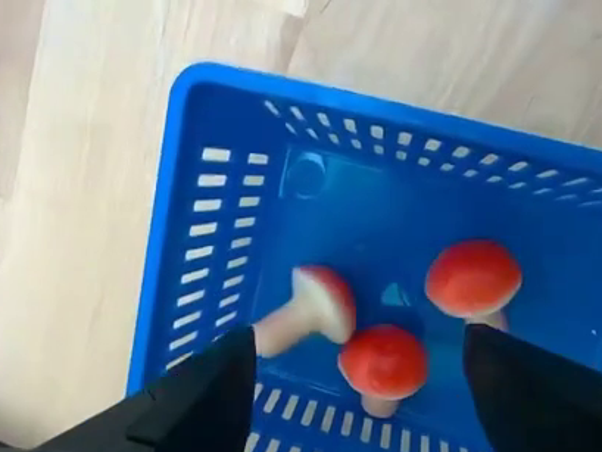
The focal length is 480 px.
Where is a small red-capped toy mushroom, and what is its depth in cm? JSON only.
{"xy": [383, 358], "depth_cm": 14.8}
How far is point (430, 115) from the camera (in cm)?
10.2
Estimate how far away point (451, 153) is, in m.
0.121
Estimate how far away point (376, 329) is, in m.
0.159
